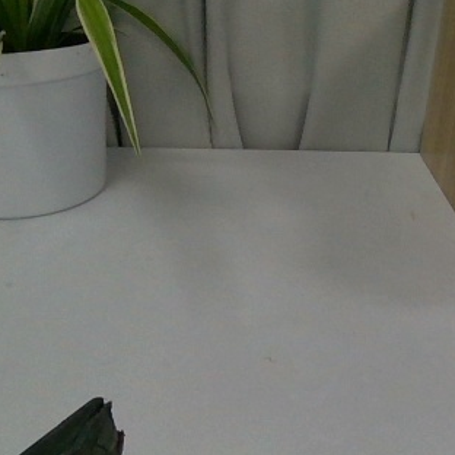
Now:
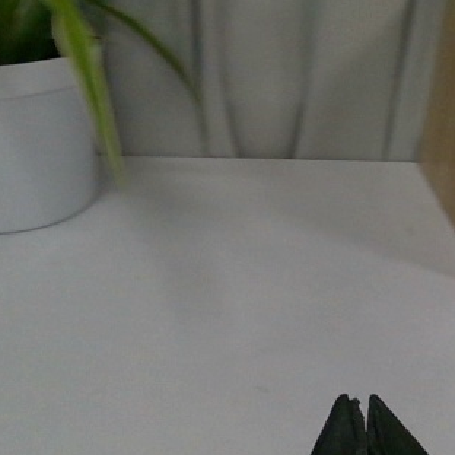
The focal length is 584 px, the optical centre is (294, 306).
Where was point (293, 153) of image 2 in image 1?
[299, 144]
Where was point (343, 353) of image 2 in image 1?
[348, 327]
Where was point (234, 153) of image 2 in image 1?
[241, 145]
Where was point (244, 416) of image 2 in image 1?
[253, 383]
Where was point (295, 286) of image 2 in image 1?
[301, 266]
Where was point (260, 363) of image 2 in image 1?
[268, 336]
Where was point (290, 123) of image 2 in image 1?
[296, 114]
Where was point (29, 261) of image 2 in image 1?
[43, 244]
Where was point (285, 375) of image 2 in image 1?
[292, 347]
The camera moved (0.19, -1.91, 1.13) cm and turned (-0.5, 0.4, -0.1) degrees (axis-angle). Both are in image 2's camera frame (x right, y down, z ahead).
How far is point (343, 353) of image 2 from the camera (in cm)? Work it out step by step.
Same point in image 1: (348, 327)
Lens distortion: small
Without the rotation = (348, 327) rotated by (0.5, -0.4, 0.1) degrees = (344, 322)
Disparity in y = 322 - 353 = -31 px
Pixels from centre = 322 - 306 = 16 px
Depth = (focal length * move down - pixels from centre * move ahead) / disparity = (584 * (-1.91) - 16 * 1.13) / (-31) = (-1115.44 - 18.08) / (-31) = -1133.52 / (-31) = 36.6 cm
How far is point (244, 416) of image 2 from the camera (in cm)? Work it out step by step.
Same point in image 1: (253, 383)
Lens distortion: small
Without the rotation = (253, 383) rotated by (0.5, -0.4, 0.1) degrees = (249, 378)
Disparity in y = 378 - 416 = -38 px
Pixels from centre = 378 - 306 = 72 px
Depth = (focal length * move down - pixels from centre * move ahead) / disparity = (584 * (-1.91) - 72 * 1.13) / (-38) = (-1115.44 - 81.36) / (-38) = -1196.8 / (-38) = 31.5 cm
